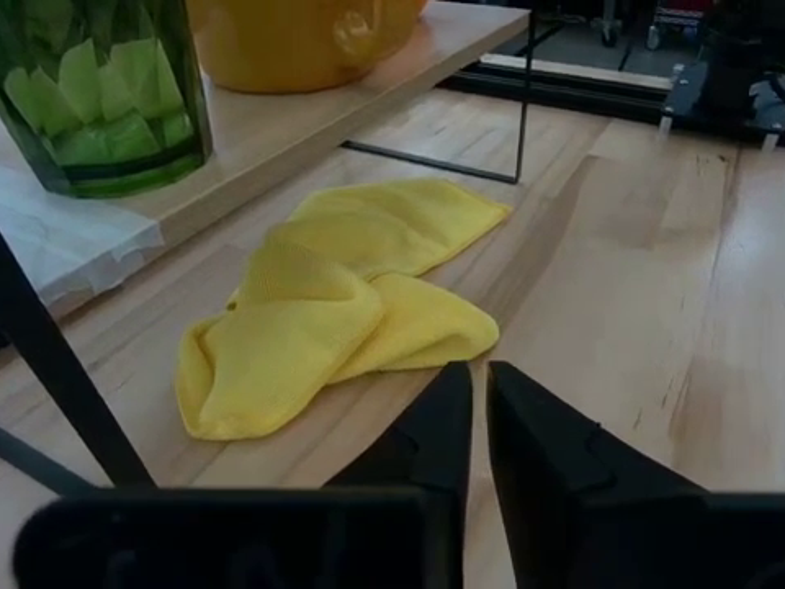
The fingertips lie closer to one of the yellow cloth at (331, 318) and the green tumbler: the green tumbler.
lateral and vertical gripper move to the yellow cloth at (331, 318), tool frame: 2.7 inches left, 2.0 inches down.
